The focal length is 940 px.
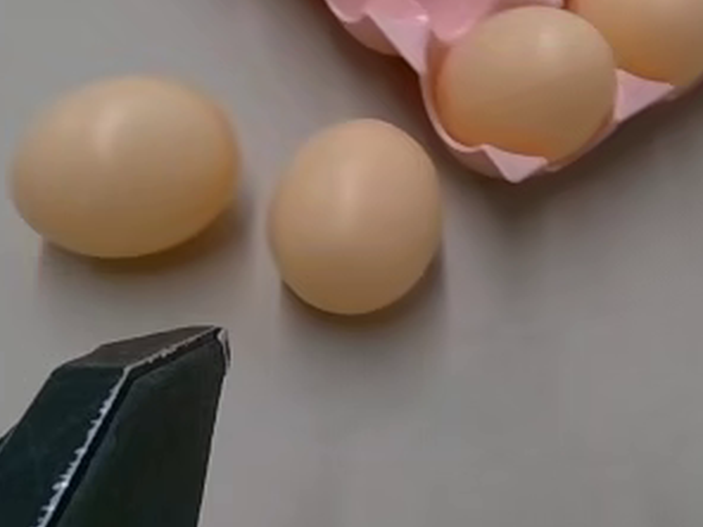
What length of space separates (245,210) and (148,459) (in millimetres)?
168

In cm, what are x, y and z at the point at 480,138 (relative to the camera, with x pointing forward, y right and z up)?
(23.0, 3.2, 3.0)

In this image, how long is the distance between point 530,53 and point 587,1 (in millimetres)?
35

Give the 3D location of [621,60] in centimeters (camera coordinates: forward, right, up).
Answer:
(24.5, 7.1, 5.4)

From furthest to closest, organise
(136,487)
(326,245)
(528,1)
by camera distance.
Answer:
1. (528,1)
2. (326,245)
3. (136,487)

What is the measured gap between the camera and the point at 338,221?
20.5cm

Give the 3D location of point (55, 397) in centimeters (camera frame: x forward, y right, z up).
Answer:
(7.3, -2.2, -1.0)

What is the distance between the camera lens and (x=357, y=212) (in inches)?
8.12

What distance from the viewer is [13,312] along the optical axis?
0.220 m

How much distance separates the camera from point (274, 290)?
0.228 meters

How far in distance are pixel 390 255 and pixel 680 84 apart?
104mm

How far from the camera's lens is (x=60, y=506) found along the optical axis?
0.063 metres

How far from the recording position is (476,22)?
255 millimetres

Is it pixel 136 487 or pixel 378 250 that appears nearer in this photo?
pixel 136 487

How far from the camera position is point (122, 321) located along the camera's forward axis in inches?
8.68

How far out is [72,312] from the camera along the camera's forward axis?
0.221 metres

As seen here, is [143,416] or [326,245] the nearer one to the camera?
[143,416]

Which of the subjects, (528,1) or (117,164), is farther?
(528,1)

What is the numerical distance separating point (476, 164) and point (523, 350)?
0.158ft

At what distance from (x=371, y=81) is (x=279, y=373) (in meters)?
0.103

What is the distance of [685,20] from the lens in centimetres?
24.3

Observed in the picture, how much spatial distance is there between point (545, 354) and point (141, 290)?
0.318 ft

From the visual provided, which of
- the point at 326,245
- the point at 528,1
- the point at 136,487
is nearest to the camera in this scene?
the point at 136,487
